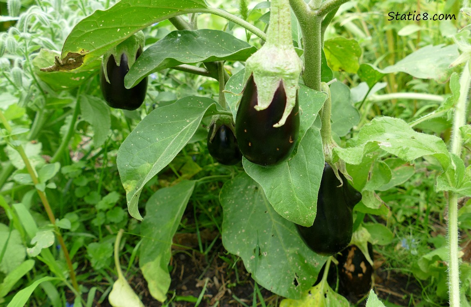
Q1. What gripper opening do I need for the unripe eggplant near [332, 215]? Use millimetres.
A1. Best guess: 59mm.

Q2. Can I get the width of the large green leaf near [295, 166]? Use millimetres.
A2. Just about 73mm.

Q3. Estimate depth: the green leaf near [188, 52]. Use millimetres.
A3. 563mm, roughly.

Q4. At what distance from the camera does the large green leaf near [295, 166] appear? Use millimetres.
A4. I'd estimate 495mm.

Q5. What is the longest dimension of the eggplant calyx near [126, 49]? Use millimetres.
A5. I'd guess 58mm.

